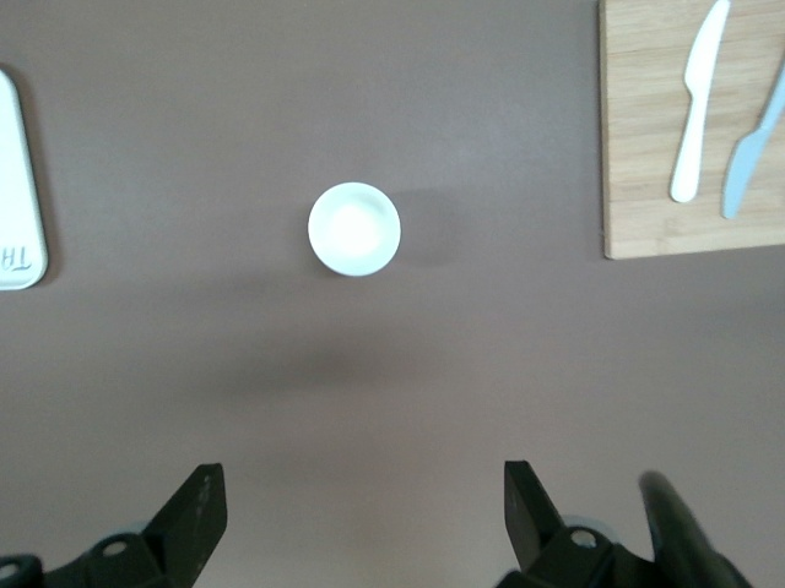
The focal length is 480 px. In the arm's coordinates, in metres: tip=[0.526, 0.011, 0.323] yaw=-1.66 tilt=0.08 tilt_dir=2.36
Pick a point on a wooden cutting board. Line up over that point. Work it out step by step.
Wooden cutting board: pixel (662, 135)
Going straight down, the gripper lands at: (397, 298)
Offset right in the image ≈ 0.247 m
Offset up in the image ≈ 0.155 m
Image right, in the arm's axes = (cos(yaw), sin(yaw)) = (cos(-1.66), sin(-1.66)) = (-0.089, -0.996)
Image up, in the arm's axes = (-sin(yaw), cos(yaw)) = (0.996, -0.089)
Move = offset right * image right + offset up * image up = 0.247 * (-0.089, -0.996) + 0.155 * (0.996, -0.089) = (0.132, -0.260) m
Goal = tip + move = (0.526, 0.011) + (0.132, -0.260) = (0.658, -0.249) m
Distance to move = sqrt(0.132^2 + (-0.260)^2) = 0.292 m
Lined up before the move (within 0.02 m)? 0.292 >= 0.02, so no
